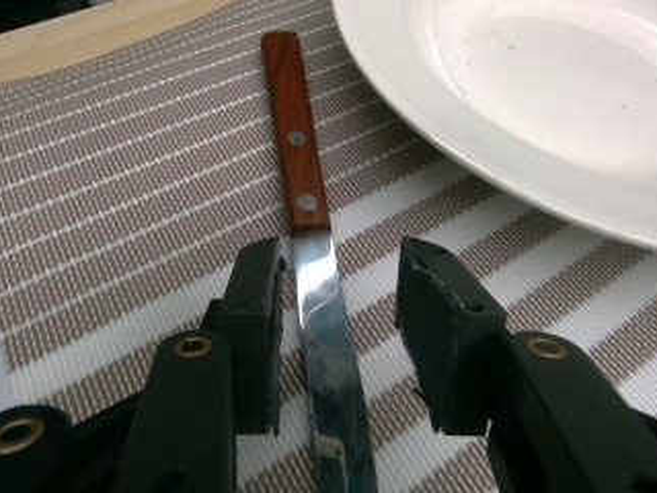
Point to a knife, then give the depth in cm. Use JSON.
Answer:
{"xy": [308, 216], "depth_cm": 14.1}

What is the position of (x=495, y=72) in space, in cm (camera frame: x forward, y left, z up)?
(18.3, -6.7, 7.0)

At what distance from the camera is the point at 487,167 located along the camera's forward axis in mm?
120

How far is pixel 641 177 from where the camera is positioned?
16.2 centimetres

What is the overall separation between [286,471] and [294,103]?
0.12 m

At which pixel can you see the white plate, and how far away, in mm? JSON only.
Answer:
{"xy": [588, 114], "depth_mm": 176}

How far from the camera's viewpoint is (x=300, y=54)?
17.9 centimetres

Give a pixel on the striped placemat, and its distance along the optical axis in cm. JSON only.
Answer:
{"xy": [101, 185], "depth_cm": 14.7}

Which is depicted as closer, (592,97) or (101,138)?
(101,138)

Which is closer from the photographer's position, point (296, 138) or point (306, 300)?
point (306, 300)

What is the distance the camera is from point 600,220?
0.11 m

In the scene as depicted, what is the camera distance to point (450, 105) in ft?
0.46

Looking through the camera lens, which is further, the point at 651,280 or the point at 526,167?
the point at 651,280

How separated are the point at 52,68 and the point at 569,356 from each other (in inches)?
9.24

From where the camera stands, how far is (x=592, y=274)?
0.15 metres

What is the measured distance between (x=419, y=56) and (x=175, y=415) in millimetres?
140

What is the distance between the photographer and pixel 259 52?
188mm

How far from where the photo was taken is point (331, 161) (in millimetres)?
162

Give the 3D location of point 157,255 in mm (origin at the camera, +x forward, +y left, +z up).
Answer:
(136, 54, -3)

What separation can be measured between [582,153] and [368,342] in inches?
4.22
